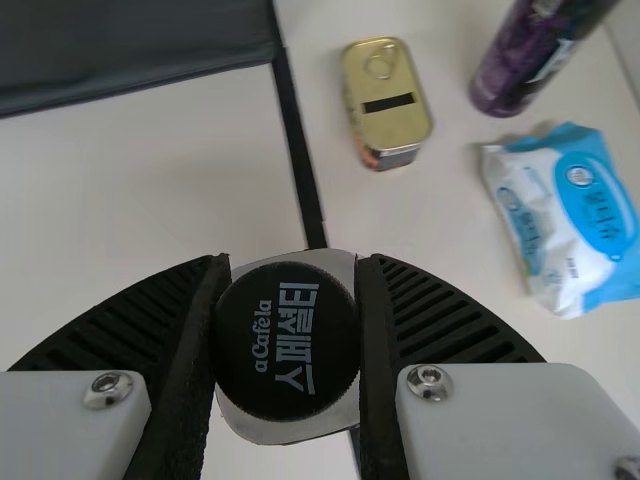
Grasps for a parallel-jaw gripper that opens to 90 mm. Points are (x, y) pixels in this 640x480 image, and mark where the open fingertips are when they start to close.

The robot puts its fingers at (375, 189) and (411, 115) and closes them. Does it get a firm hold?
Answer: No

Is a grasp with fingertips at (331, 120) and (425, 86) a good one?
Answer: Yes

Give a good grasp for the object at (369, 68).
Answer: [[336, 112], [435, 131]]

